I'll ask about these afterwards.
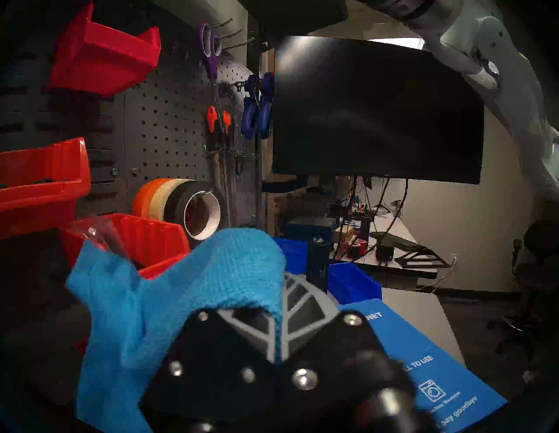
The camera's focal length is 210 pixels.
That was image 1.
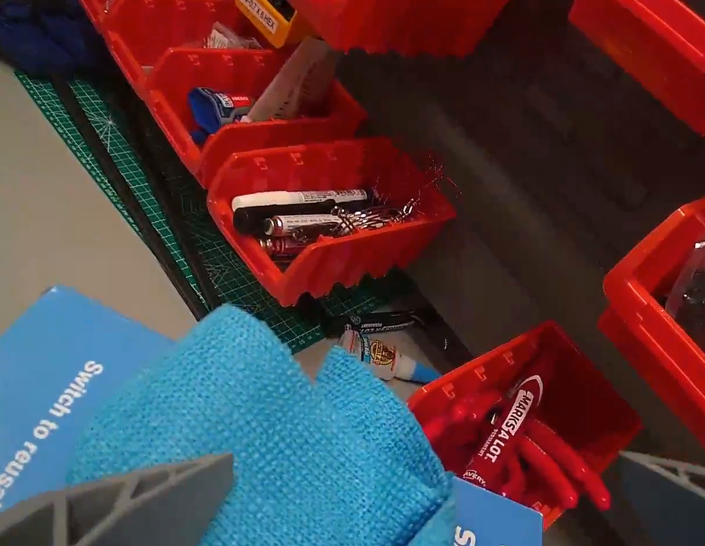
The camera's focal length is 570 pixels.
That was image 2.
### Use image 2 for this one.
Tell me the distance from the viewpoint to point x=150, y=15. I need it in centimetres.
52.9 cm

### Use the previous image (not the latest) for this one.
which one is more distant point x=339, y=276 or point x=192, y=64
point x=339, y=276

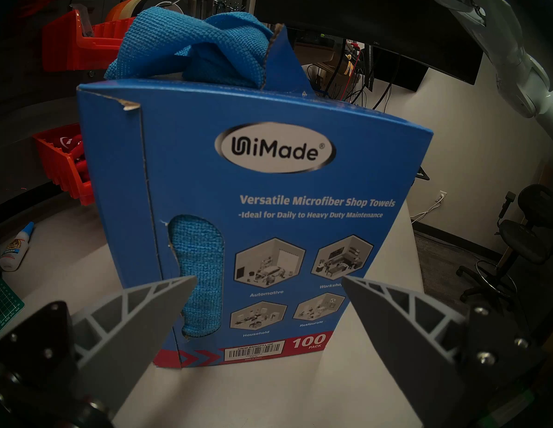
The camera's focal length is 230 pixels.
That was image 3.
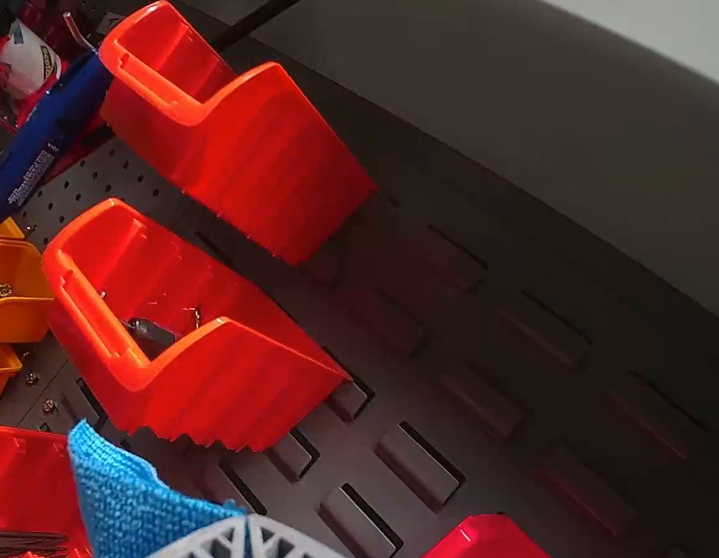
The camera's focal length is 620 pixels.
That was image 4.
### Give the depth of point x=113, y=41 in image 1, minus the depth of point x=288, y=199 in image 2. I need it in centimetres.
-28.2 cm

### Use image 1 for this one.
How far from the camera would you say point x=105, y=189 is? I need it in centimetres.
29.8 cm

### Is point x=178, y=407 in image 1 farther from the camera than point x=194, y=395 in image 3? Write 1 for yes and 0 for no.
0

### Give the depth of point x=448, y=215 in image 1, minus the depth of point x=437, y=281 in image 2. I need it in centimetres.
154.0 cm

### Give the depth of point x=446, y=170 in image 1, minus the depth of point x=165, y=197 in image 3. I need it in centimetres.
42.8 cm

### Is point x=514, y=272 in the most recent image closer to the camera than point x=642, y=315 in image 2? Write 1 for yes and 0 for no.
0

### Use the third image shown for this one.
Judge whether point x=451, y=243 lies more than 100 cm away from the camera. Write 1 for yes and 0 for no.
1

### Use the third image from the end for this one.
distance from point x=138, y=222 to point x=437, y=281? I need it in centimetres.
27.7 cm

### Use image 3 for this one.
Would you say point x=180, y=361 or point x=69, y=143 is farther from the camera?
point x=69, y=143

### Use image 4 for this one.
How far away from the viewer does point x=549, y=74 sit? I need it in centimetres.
53.7 cm

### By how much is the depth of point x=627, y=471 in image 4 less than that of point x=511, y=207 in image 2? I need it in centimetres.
14.0 cm

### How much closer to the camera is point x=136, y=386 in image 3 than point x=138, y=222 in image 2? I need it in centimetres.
36.0 cm

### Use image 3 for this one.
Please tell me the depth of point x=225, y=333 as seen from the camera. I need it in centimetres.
17.7 cm

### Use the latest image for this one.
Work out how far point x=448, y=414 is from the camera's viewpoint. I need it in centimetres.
35.2 cm

